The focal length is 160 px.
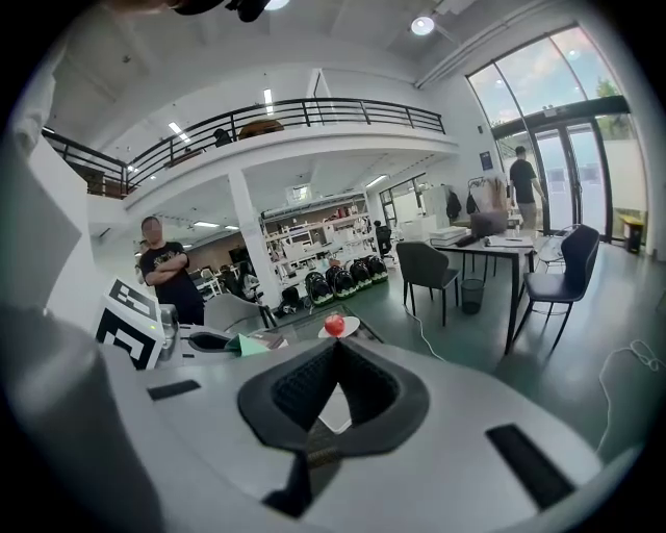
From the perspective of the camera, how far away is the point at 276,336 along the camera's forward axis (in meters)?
0.566

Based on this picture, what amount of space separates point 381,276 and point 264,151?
2.752 metres

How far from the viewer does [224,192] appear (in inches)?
113.37

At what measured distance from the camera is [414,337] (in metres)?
1.217

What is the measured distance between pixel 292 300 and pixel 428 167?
552.9cm

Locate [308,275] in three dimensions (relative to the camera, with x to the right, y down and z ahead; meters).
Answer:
(-0.472, 0.204, 2.540)

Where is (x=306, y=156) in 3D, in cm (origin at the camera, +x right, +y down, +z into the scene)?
(-52.5, -180.9, 235.1)

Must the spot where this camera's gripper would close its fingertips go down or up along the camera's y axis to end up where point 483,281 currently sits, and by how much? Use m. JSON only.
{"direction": "down", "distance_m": 0.133}

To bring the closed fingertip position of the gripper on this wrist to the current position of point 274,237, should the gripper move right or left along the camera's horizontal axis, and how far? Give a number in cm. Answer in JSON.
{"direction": "left", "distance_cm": 100.6}

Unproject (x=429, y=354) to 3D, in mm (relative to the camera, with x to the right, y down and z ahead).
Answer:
(701, 699, 999)

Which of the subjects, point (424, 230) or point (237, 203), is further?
point (237, 203)

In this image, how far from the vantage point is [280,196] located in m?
4.596

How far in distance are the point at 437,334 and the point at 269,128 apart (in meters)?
4.066

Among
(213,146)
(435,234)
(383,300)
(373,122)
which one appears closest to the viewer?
(435,234)

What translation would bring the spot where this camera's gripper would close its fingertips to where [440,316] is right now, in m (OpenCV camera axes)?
(1.023, 0.479, 1.231)

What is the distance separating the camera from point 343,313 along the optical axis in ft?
2.402

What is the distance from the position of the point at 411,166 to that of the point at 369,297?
5.228 meters

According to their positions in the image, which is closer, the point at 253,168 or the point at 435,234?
the point at 435,234

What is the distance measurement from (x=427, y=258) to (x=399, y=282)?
1362mm

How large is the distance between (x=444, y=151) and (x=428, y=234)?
3551mm

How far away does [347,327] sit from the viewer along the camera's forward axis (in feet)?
1.974

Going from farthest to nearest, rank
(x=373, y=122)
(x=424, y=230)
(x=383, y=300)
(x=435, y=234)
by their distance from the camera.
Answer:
(x=373, y=122), (x=383, y=300), (x=424, y=230), (x=435, y=234)

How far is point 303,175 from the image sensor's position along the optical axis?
3627 mm

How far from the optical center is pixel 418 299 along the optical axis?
174.9cm

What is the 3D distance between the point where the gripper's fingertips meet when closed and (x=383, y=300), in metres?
2.010

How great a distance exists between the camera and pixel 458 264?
2.299 meters

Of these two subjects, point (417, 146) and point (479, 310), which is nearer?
point (479, 310)
